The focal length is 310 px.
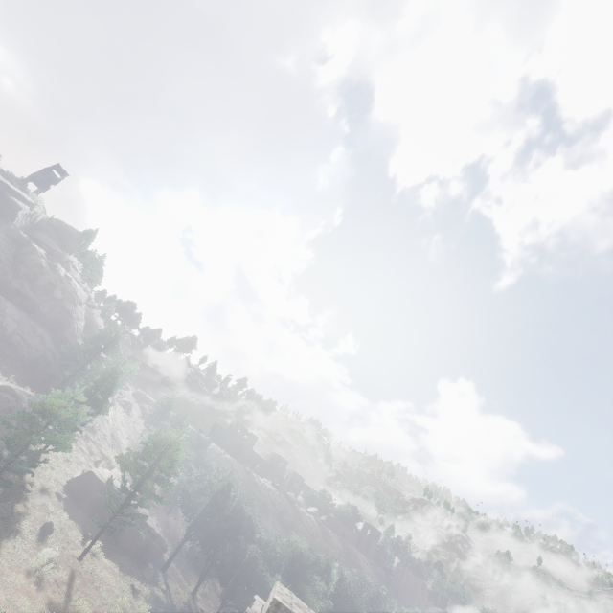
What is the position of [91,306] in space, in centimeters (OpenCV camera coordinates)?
(-4227, -9, 6025)

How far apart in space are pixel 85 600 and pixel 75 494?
12.3 m

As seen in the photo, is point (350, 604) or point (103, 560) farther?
point (350, 604)

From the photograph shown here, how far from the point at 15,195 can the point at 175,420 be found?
4826 centimetres

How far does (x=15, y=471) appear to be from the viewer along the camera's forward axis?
2033cm

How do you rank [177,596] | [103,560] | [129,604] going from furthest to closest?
1. [177,596]
2. [103,560]
3. [129,604]

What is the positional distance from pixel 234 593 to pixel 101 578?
1548 cm

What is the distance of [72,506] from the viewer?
96.7 ft

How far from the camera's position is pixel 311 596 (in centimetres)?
3556

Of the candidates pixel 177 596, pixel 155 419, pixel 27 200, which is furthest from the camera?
pixel 155 419

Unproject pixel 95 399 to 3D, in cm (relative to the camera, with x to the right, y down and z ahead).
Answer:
(-2216, 980, 3216)

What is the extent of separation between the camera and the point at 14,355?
39375mm

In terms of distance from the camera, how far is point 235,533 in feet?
132

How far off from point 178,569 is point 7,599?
29282mm

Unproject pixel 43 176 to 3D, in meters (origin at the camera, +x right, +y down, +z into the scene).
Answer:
(-57.74, -28.50, 67.31)

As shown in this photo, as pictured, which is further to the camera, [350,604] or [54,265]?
[54,265]

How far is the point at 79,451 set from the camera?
39.6 m

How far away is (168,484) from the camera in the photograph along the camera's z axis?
27703mm

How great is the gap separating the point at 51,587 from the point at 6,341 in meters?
30.7

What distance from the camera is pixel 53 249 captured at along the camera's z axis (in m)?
56.6

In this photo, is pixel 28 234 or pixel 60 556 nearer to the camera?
pixel 60 556

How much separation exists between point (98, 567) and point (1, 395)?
749 inches

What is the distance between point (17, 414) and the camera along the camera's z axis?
68.0 ft
